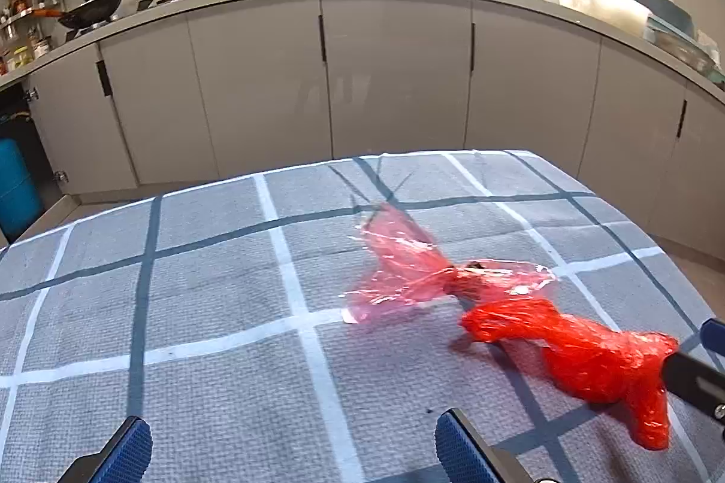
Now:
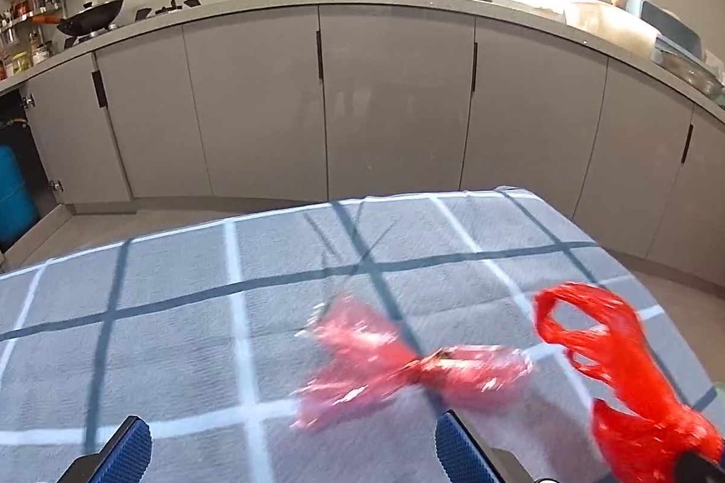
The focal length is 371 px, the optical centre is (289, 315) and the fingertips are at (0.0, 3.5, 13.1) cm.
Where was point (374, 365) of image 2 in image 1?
[415, 270]
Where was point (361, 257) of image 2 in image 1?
[386, 197]
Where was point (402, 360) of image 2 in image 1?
[440, 266]
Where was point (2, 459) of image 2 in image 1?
[37, 398]
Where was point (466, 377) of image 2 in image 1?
[497, 283]
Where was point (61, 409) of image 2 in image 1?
[102, 341]
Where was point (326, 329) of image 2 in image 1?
[371, 235]
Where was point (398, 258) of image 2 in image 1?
[420, 199]
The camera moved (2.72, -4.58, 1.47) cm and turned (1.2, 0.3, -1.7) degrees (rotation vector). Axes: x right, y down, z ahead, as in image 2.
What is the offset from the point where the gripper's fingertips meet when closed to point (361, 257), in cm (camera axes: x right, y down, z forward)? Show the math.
Match in image 1: (386, 197)
Lens distortion: too large to triangulate
Depth by eye ≈ 29.0 cm
Right of the camera = (x − centre x) × depth ÷ focal length = (361 − 289) × 29.0 ÷ 371 = 5.6 cm
Down from the camera = (y − centre y) × depth ÷ focal length = (257 − 315) × 29.0 ÷ 371 = -4.5 cm
From the fingertips = (right, down, depth) − fingertips = (5.6, -4.5, 29.0) − (0.0, 3.5, 13.1) = (5.6, -8.0, 15.9) cm
Is that point where the fingertips would close? no
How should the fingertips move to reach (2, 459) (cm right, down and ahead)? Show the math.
Match in image 1: (37, 398)
Lens distortion: too large to triangulate
Depth by eye ≈ 18.1 cm
Right of the camera ≈ -19.6 cm
Down from the camera ≈ 9.9 cm
From the fingertips = (right, down, depth) − fingertips = (-19.6, 9.9, 18.1) − (0.0, 3.5, 13.1) = (-19.6, 6.4, 5.0) cm
Is that point where the fingertips would close? no
